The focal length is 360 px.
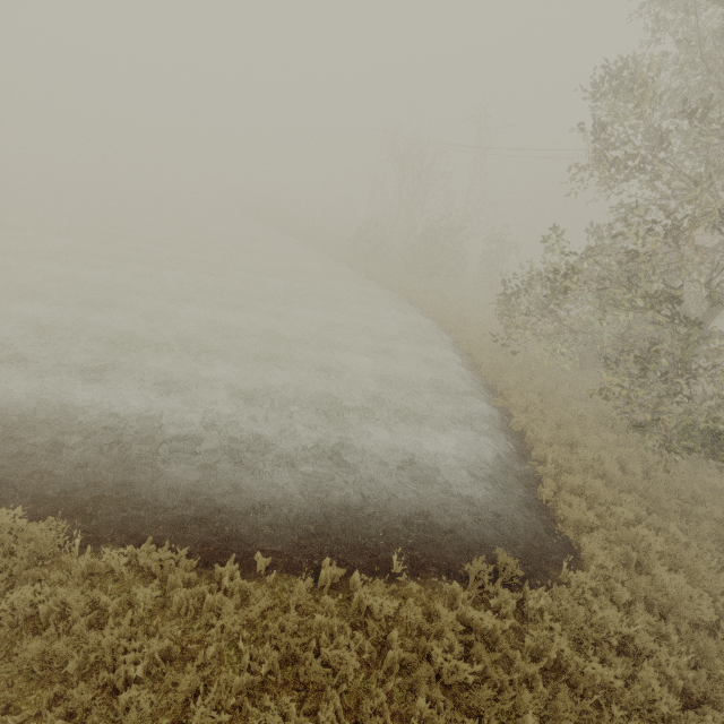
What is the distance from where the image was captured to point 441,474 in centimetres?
949

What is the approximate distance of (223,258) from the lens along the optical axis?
1002 inches

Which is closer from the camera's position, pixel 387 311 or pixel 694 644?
pixel 694 644

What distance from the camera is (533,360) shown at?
17688 mm

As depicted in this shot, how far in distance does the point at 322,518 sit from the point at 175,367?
7208 millimetres

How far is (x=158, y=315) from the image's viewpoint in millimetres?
14852

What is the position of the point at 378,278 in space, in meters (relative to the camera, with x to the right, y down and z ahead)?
(1.22, -6.16, 26.83)

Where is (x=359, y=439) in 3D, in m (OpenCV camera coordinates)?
(-0.08, 2.16, 10.11)

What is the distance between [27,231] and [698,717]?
3160 cm

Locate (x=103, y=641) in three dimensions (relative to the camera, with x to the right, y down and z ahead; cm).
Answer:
(-310, 336, 434)

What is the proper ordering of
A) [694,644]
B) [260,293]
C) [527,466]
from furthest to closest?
[260,293]
[527,466]
[694,644]

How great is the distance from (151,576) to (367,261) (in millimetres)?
27219

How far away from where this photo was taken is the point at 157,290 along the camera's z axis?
17391 mm

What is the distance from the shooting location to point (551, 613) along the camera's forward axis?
6.36 metres

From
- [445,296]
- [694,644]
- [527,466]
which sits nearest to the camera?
[694,644]

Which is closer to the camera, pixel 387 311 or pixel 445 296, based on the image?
pixel 387 311

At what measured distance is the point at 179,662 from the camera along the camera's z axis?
483 cm

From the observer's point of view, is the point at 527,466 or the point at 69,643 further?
the point at 527,466

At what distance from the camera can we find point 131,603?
5.31 m
